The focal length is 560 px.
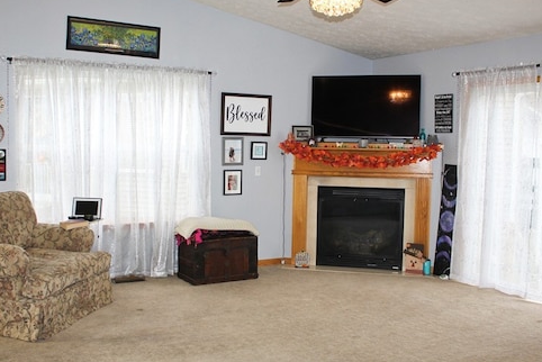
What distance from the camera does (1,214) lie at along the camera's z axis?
15.2 ft

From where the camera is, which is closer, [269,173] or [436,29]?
[436,29]

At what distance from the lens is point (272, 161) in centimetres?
701

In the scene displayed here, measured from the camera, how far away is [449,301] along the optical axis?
545 centimetres

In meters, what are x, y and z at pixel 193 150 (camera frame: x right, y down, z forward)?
(-0.89, -0.36, 6.45)

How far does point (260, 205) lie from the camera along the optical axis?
274 inches

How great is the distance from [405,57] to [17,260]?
5115mm

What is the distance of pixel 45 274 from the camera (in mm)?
4127

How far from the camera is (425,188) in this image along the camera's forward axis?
6.69m

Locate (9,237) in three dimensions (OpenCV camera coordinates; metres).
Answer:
(-2.20, 0.48, 4.66)

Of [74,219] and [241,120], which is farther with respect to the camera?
[241,120]

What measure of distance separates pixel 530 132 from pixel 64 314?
4647 mm

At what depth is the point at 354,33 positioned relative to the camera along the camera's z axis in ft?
20.9

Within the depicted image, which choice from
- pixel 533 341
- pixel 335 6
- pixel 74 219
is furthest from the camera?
pixel 74 219

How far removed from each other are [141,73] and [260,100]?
4.90 feet

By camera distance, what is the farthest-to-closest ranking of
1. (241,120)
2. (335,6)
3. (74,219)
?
(241,120) > (74,219) > (335,6)

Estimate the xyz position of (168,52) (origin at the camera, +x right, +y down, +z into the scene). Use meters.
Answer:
(-1.17, -1.46, 6.33)

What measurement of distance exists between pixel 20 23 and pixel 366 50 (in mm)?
3993

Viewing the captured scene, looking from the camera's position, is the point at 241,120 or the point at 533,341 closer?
the point at 533,341

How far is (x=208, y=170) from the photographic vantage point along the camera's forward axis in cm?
652

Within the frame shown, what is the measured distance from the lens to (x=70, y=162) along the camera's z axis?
586 cm

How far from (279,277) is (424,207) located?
193 centimetres

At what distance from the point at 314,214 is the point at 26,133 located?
344 centimetres
